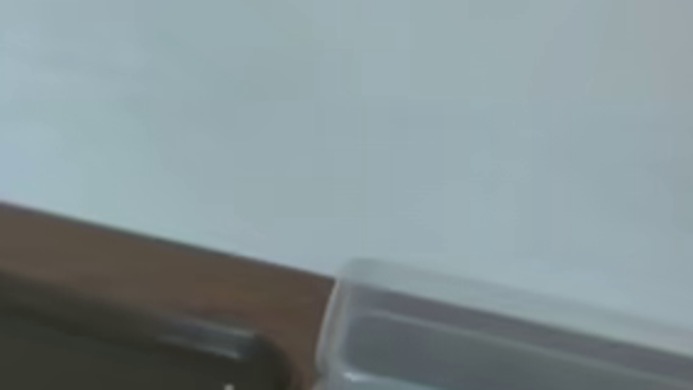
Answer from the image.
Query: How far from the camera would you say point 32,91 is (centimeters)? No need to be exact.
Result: 64 cm
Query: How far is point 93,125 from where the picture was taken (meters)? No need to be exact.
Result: 0.65 m
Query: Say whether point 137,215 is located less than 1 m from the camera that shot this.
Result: yes
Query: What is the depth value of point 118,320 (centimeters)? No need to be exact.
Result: 54 cm
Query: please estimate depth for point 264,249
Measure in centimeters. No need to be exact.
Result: 67 cm
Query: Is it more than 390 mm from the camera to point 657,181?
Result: yes
